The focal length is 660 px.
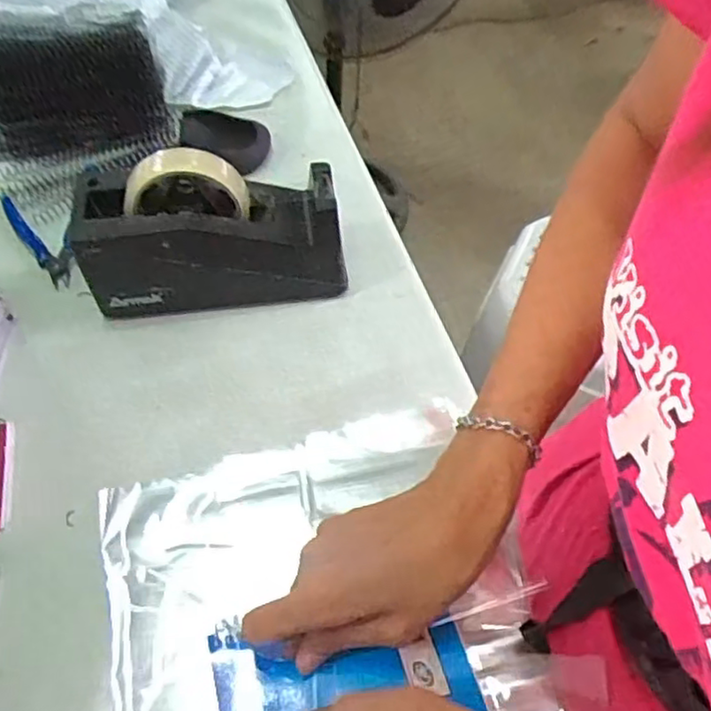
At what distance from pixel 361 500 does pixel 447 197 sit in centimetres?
131.0

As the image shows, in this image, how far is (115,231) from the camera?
46.9cm

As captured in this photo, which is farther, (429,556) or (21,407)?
(21,407)

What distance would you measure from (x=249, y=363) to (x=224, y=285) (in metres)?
0.06

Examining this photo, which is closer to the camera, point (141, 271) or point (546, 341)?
point (546, 341)

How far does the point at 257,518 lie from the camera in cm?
44.5

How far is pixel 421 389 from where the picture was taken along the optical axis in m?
0.50

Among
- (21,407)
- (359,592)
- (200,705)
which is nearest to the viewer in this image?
(359,592)

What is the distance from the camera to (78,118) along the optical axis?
0.63 m

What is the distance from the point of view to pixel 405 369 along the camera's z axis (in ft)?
1.69

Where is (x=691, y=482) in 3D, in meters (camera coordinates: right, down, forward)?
(0.101, 0.038, 0.198)

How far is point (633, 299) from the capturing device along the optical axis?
216mm

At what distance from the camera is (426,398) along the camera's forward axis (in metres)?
0.50

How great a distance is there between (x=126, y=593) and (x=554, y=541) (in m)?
0.26

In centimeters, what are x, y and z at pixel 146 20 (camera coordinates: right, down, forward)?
(-21.9, -35.0, 68.8)

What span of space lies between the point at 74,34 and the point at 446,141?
119.3 centimetres

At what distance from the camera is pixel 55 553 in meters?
0.43

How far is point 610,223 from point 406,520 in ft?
0.58

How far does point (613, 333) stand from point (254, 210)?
1.103ft

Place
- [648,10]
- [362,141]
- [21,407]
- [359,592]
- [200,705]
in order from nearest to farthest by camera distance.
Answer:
1. [359,592]
2. [200,705]
3. [21,407]
4. [362,141]
5. [648,10]

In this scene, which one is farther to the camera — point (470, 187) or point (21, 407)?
point (470, 187)

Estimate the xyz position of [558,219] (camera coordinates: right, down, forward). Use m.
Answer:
(0.106, -0.071, 0.343)

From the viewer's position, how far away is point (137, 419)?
1.581 feet
